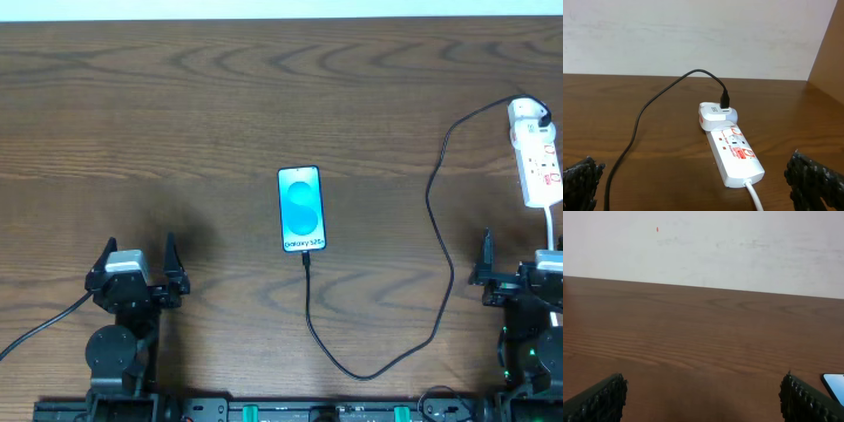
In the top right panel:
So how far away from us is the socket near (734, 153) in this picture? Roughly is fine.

It's 31 cm away.

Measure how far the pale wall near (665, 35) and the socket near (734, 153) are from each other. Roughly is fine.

Best guess: 40 cm.

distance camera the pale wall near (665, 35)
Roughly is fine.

About 55 cm.

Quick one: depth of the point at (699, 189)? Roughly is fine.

Its depth is about 28 cm.

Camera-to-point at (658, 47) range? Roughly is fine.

The camera is 56 cm from the point at (658, 47).

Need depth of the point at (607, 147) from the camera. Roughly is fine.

Roughly 32 cm.

